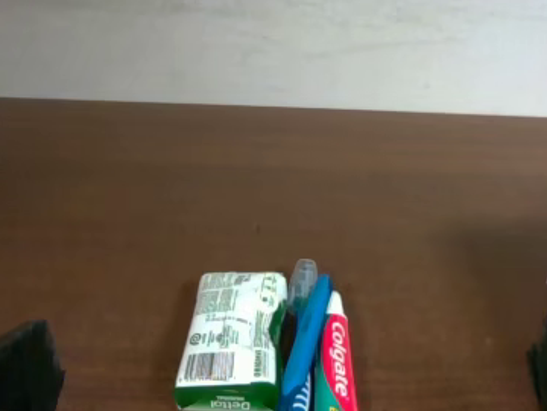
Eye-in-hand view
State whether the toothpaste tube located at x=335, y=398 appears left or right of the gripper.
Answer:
Right
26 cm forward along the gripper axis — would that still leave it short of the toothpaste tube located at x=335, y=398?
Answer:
No
